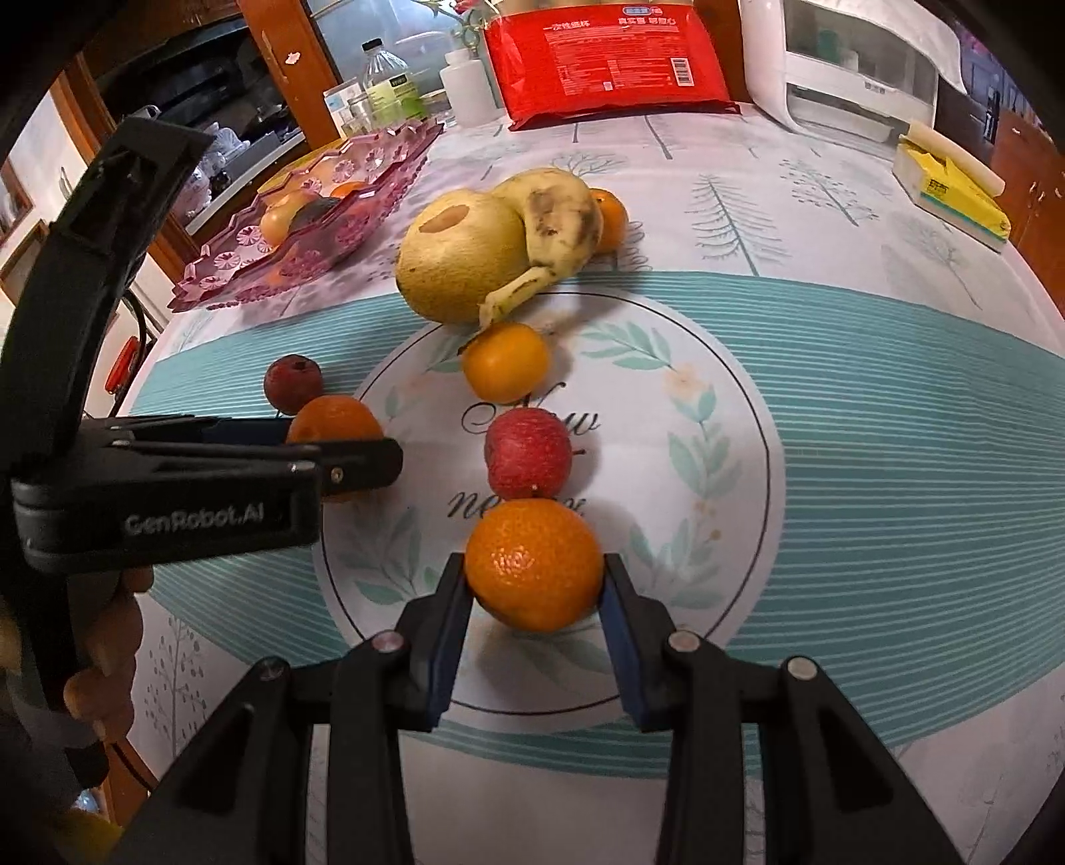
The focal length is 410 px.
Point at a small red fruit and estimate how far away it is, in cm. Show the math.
Pixel: (526, 442)
Opposite edges: (484, 454), (571, 450)
Size in the image = √((571 − 484)² + (454 − 450)²) = 87 px
Actual size ≈ 2.9 cm
Distance from the camera = focal length × actual size ÷ size in the image = 410 × 2.9 ÷ 87 = 13.7 cm
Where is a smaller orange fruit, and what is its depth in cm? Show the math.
Pixel: (504, 364)
Opposite edges: (472, 388), (541, 336)
Size in the image = √((541 − 472)² + (388 − 336)²) = 86 px
Actual size ≈ 3.4 cm
Distance from the camera = focal length × actual size ÷ size in the image = 410 × 3.4 ÷ 86 = 16.2 cm
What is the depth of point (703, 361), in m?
0.165
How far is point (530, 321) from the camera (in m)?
0.196
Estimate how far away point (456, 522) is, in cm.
15.2
